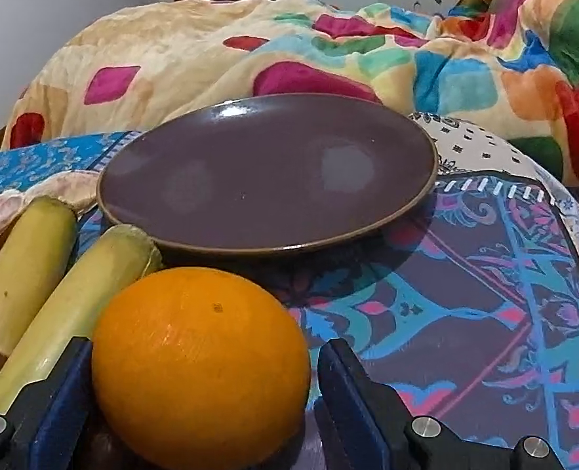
Input: please estimate depth for point 355,131
A: 26.3 cm B: 46.7 cm
Output: A: 26.3 cm
Input: How much deeper does point 285,303 sit in the image than point 257,318?
A: 6.0 cm B: 3.7 cm
Output: A: 6.0 cm
Input: Report the depth value at point 112,246.
A: 10.1 cm B: 14.7 cm
Output: B: 14.7 cm
Input: what depth is point 385,136 at
A: 5.6 cm B: 9.1 cm C: 15.0 cm D: 24.8 cm
Output: D: 24.8 cm
Input: Estimate the real-world distance between point 530,368 and point 355,131.
A: 53.1 cm B: 18.5 cm C: 31.3 cm D: 10.9 cm
Output: B: 18.5 cm
Input: Let me know the depth of point 530,368.
A: 12.7 cm B: 23.2 cm
Output: A: 12.7 cm
